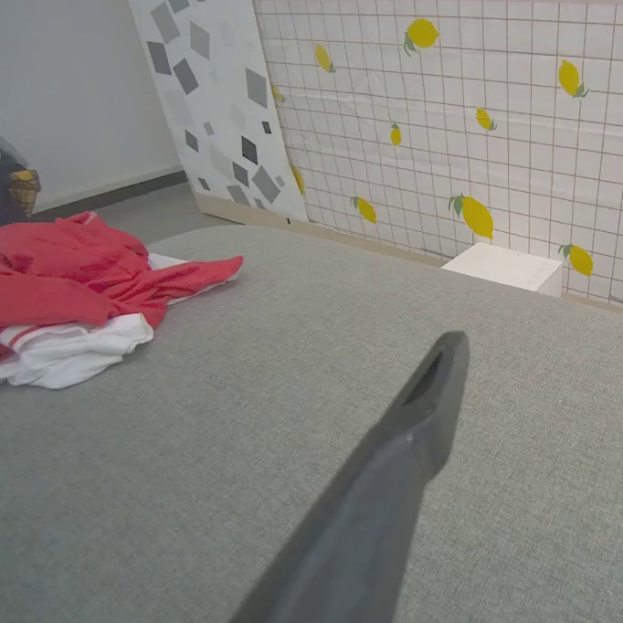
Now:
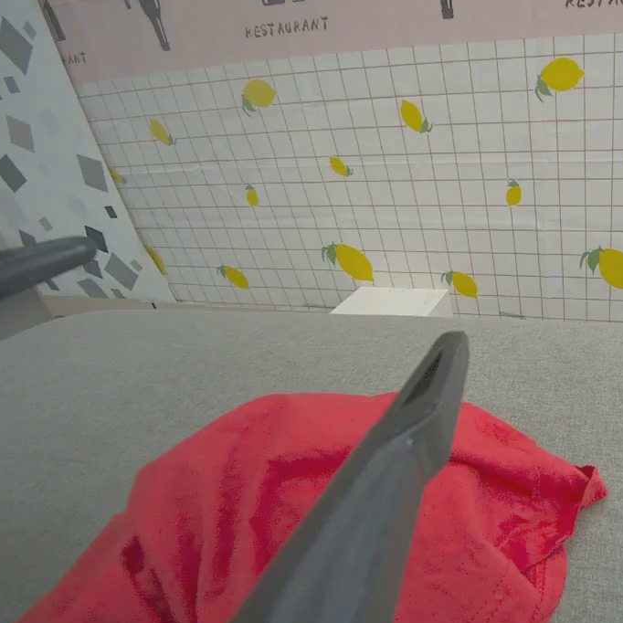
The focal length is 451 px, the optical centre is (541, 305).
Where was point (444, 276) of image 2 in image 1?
[562, 248]
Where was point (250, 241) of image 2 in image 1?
[385, 178]
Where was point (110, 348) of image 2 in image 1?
[268, 270]
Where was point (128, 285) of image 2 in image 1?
[269, 198]
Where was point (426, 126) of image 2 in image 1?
[581, 91]
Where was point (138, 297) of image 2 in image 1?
[276, 210]
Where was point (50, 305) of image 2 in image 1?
[200, 202]
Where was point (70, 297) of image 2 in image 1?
[218, 198]
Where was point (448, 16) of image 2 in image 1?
out of view
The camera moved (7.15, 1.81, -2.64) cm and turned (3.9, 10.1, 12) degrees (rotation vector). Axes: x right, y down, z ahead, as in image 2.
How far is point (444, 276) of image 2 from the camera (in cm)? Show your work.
Same point in image 1: (562, 248)
Lens distortion: small
Without the rotation = (562, 248) rotated by (-3.9, -10.1, -12) degrees = (474, 284)
Shift in x = 474 - 444 = 30 px
Pixels from centre = 474 - 541 = -67 px
Depth = (focal length * move right - pixels from centre * move ahead) / shift = (451 * 7.15 - (-67) * (-2.64)) / 30 = (3224.65 - 176.88) / 30 = 3047.77 / 30 = 101.6 cm
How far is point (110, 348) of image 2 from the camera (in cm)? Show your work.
Same point in image 1: (268, 270)
Lens distortion: too large to triangulate
Depth: about 43.2 cm
